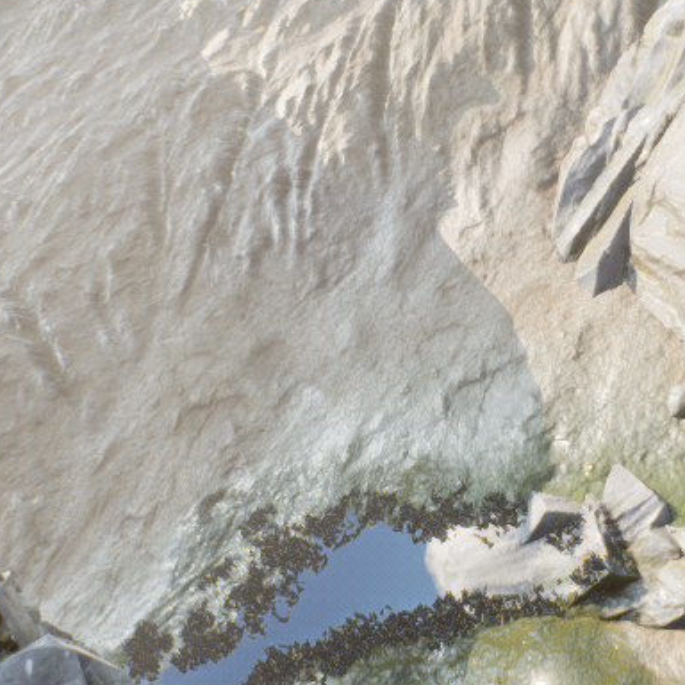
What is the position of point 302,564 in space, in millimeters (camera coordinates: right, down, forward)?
(-1031, 6667, 18563)

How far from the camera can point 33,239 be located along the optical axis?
41.9 m

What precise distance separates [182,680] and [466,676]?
951cm

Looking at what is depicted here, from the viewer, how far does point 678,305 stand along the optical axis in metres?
15.4

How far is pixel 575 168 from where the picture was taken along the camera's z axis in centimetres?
2129

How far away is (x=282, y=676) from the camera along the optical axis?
1536 centimetres

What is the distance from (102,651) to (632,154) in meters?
24.7

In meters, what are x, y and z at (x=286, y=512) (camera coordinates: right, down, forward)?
(-1.71, 5.71, 20.73)

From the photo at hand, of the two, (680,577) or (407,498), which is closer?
(680,577)

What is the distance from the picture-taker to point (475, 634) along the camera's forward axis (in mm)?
13109

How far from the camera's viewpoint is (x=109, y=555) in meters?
24.1

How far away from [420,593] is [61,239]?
3508cm

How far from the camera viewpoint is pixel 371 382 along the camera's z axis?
903 inches

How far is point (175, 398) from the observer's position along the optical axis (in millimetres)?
28033

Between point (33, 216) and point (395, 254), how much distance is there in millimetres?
29989

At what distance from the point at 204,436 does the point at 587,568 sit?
17.3 m

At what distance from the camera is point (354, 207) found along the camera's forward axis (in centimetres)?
2971

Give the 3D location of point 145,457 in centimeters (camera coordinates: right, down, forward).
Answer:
(-812, 474, 2672)

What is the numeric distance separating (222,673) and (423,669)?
678 centimetres

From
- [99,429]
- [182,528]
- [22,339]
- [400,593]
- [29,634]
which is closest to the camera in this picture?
[29,634]

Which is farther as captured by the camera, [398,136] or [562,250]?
[398,136]

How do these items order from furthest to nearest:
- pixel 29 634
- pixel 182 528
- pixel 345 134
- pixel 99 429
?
pixel 345 134, pixel 99 429, pixel 182 528, pixel 29 634

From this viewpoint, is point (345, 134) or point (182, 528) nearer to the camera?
point (182, 528)
